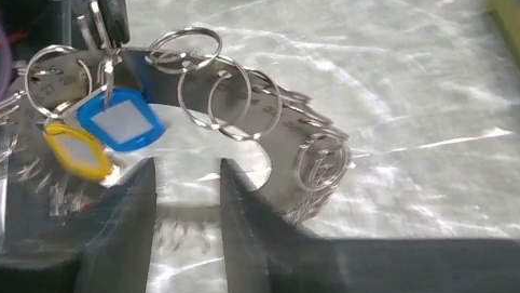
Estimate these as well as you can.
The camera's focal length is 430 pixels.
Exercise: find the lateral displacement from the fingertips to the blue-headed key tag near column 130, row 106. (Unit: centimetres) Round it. left 2 cm
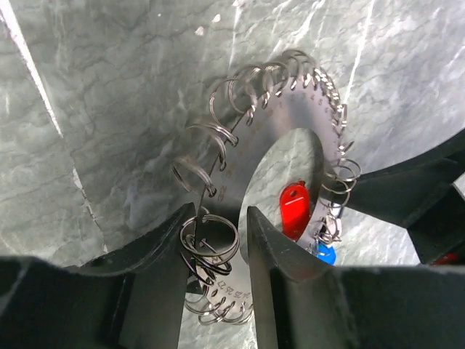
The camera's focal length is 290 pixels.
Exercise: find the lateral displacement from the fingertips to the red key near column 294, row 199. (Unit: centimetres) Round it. right 5 cm
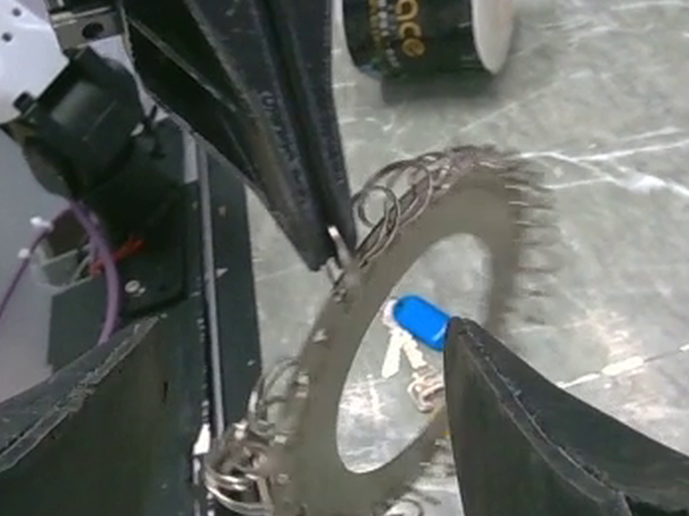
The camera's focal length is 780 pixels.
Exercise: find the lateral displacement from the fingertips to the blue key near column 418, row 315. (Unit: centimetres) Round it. right 6 cm
